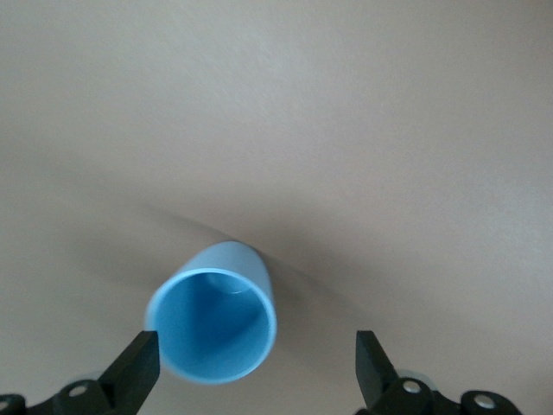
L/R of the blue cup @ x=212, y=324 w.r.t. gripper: left
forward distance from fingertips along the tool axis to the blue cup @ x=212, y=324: 89 millimetres
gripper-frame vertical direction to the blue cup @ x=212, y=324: down
